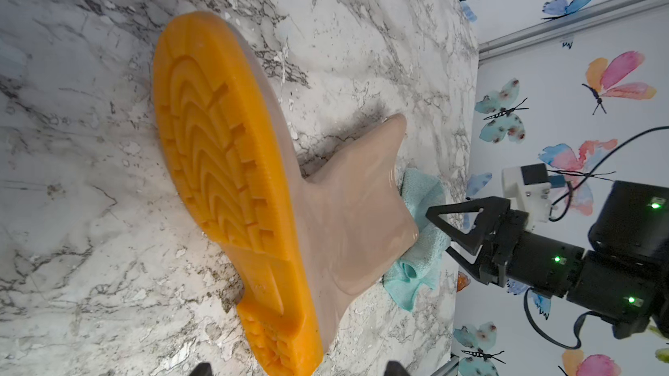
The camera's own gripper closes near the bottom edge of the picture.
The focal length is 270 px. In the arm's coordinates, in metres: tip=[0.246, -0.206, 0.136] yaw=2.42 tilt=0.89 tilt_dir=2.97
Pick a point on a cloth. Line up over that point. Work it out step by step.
Cloth: at (414, 271)
Spot straight below the gripper: (159, 293)
Error right in the picture: about 0.337 m
Error up in the picture: about -0.038 m, after correcting for the viewing angle (in raw pixels, the point is above the landing spot)
Picture right, in the arm's axes = (cos(yaw), sin(yaw)) = (cos(2.42), sin(2.42)) = (-0.751, 0.661)
Picture up, in the arm's axes = (-sin(yaw), cos(yaw)) = (-0.661, -0.751)
Move = error right * picture right + error up * picture up = 0.337 * (-0.751, 0.661) + (-0.038) * (-0.661, -0.751) = (-0.228, 0.251) m
Goal = tip + move = (0.246, -0.206) + (-0.228, 0.251) = (0.018, 0.045) m
Distance to move = sqrt((-0.228)^2 + 0.251^2) = 0.339 m
Lined up to begin with (within 0.02 m)? 0.339 >= 0.02, so no
